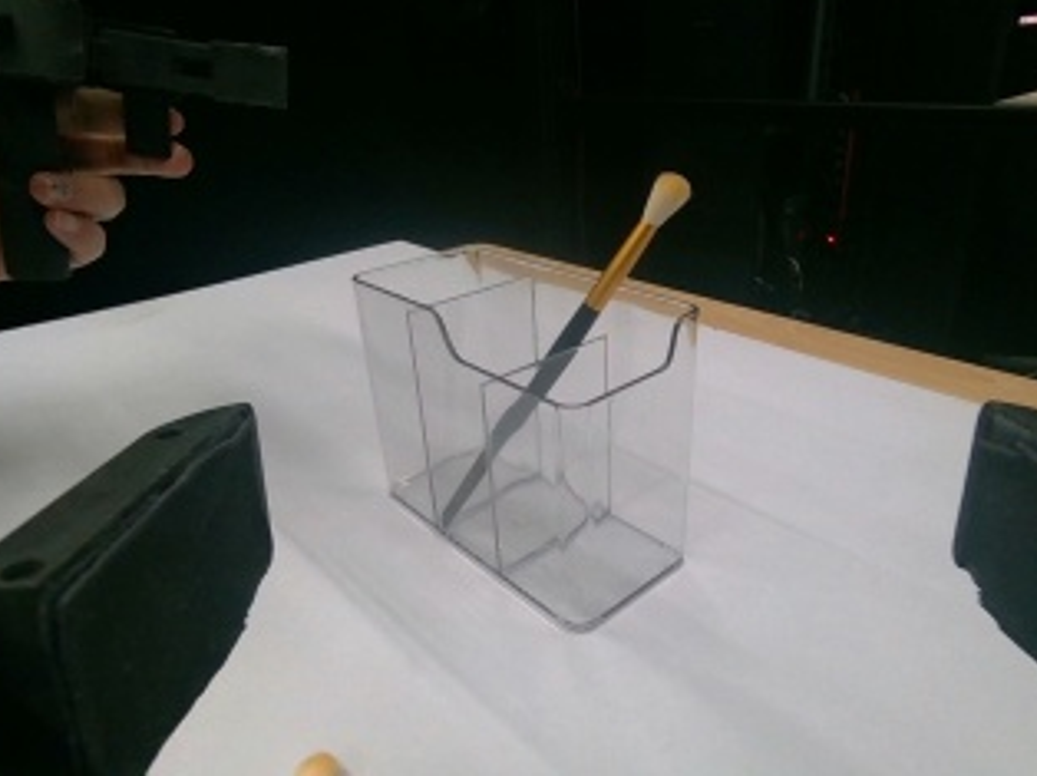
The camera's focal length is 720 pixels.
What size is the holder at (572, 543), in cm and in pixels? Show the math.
Actual size ≈ 12.8 cm
Opposite edges: (510, 586), (528, 259)
Size in the image = √((528 − 510)² + (586 − 259)²) = 327 px
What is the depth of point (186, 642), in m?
0.071
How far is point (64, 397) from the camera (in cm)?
42.9
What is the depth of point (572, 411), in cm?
20.7
